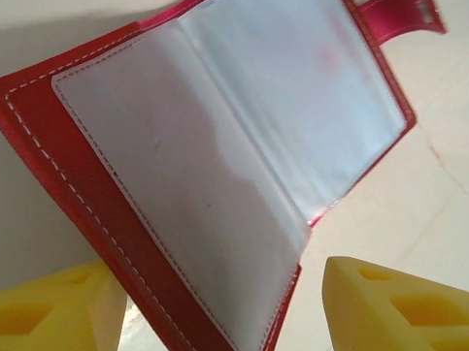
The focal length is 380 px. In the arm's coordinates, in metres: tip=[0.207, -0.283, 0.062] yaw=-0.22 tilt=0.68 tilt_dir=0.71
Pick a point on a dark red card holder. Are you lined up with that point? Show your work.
Dark red card holder: pixel (197, 155)
Where the gripper would land if it went straight down: (206, 265)
Gap right in the image ≈ 0.002 m
Gap up in the image ≈ 0.030 m
Image right, in the arm's axes = (cos(yaw), sin(yaw)) = (cos(-0.22), sin(-0.22)) = (0.976, -0.218)
Image up, in the arm's axes = (-sin(yaw), cos(yaw)) = (0.218, 0.976)
Move = gap right × image right + gap up × image up = 0.002 × (0.976, -0.218) + 0.030 × (0.218, 0.976) = (0.008, 0.029) m
New position = tip + move = (0.207, -0.283) + (0.008, 0.029) = (0.215, -0.254) m
Length of the move = √(0.008² + 0.029²) = 0.030 m
Lined up (within 0.02 m)? 0.030 ≥ 0.02, so no
